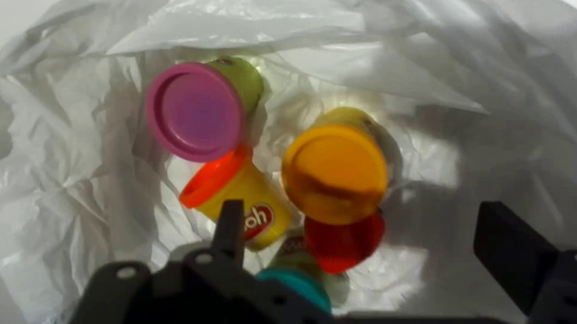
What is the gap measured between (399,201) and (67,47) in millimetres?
189

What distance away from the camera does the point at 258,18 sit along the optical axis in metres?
0.182

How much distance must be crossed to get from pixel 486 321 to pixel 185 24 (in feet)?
0.518

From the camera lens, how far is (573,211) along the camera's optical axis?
0.775ft

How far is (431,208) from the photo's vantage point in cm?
25.3

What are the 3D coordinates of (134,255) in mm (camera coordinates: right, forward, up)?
(-102, 287, -62)

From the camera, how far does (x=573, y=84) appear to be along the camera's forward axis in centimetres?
21.3

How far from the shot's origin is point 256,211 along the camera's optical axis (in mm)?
247

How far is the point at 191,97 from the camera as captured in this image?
21.1cm

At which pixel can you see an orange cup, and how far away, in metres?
(334, 173), 0.209 metres

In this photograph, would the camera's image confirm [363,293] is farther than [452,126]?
Yes

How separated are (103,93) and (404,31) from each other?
140 millimetres

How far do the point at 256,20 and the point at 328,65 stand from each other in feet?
0.160

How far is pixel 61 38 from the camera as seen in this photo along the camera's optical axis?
184mm

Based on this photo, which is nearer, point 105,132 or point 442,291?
point 105,132

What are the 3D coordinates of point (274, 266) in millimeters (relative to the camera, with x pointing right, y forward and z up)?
(-8, 245, -59)

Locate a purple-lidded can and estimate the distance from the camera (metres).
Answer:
(197, 112), 0.213 metres

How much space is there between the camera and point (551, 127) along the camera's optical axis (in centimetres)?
22.2

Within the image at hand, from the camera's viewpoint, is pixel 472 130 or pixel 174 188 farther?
pixel 174 188
